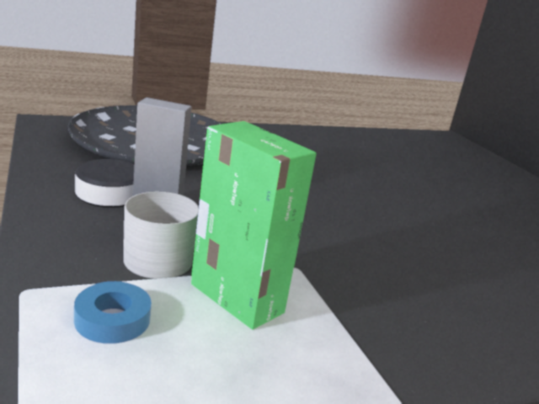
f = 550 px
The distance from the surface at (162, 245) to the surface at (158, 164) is 0.136 m.
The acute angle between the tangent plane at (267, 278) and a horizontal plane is 90°.
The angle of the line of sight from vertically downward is 66°.
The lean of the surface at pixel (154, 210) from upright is 1°.
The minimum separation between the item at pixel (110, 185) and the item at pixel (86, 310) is 0.193 m.
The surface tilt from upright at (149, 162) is 0°.
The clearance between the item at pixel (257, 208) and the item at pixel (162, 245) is 0.022 m.
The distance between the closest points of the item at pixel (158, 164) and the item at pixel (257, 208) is 0.119 m.
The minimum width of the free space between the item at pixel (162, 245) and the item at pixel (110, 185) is 0.091 m.
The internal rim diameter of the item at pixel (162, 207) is 0.074 m.
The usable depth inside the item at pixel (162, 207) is 0.062 m.
